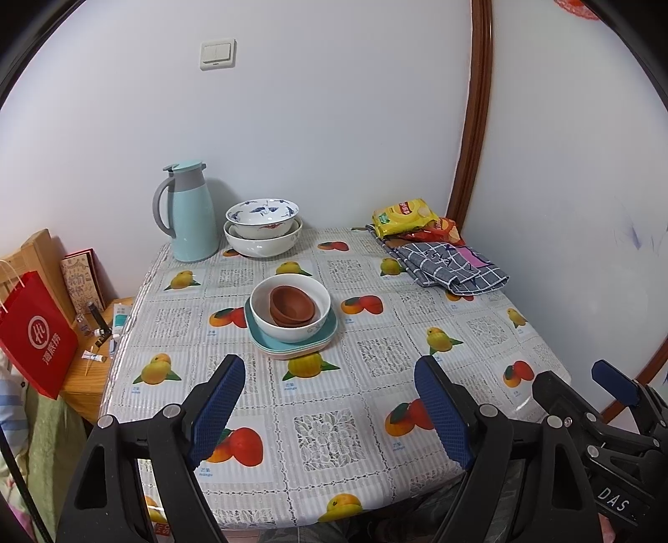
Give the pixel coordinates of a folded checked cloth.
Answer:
(451,267)

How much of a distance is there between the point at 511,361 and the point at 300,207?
66.6 centimetres

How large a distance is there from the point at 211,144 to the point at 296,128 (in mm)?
228

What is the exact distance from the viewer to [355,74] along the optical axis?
0.51 meters

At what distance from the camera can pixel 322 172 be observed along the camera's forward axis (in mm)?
675

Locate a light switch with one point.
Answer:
(217, 53)

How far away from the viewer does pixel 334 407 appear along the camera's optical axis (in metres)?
0.32

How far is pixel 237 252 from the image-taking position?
61.6cm

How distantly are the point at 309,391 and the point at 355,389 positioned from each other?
6.6cm

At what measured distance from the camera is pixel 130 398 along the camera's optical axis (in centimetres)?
27.4

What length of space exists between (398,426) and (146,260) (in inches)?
31.79

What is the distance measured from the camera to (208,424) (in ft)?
0.25

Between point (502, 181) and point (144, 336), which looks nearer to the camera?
point (144, 336)

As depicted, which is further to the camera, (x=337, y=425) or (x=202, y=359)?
(x=202, y=359)

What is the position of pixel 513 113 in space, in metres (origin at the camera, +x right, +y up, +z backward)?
(0.562, 0.542, -0.487)

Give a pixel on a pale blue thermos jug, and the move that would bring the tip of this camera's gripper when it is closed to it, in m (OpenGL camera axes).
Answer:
(190, 213), offset (-0.317, 0.210, -0.374)

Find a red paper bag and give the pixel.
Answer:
(36, 334)

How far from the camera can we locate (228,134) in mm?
537

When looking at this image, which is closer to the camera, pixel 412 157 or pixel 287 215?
pixel 287 215

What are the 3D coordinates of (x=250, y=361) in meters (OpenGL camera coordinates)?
(-0.123, -0.109, -0.372)

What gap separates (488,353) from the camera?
41.5 cm
